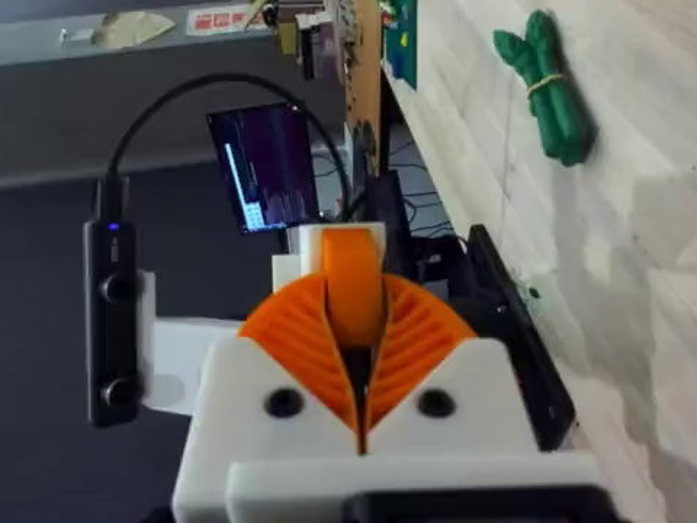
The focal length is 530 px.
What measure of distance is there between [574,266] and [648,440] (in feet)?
0.38

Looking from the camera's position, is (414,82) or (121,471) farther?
(121,471)

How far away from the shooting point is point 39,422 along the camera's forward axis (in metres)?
1.65

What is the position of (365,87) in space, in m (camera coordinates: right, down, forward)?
(0.048, -0.496, 1.509)

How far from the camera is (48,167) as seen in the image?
2.58 meters

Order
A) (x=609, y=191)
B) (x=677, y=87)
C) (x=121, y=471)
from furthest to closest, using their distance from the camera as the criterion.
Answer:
(x=121, y=471)
(x=609, y=191)
(x=677, y=87)

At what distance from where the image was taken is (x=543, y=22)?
337 millimetres

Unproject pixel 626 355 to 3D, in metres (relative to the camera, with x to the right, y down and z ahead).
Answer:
(0.163, 0.055, 0.312)

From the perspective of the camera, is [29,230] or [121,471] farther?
[29,230]

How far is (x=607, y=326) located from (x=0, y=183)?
115.05 inches

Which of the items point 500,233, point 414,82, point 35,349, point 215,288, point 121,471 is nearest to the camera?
point 500,233

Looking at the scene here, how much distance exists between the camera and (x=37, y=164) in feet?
8.40

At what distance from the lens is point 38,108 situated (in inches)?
96.23

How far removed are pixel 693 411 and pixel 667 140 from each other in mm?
133

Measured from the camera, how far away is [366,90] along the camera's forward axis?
1.51 metres

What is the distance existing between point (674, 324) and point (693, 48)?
0.13 m

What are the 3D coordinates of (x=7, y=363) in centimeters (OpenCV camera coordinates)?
(-116.5, 35.0, 181.4)

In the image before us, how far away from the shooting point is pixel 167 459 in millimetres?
1561

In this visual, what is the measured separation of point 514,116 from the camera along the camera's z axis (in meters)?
0.43

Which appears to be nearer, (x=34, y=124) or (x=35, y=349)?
(x=35, y=349)

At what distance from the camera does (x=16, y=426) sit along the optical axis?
165.0cm

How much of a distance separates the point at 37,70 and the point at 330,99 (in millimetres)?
1327

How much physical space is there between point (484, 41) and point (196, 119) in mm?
2326
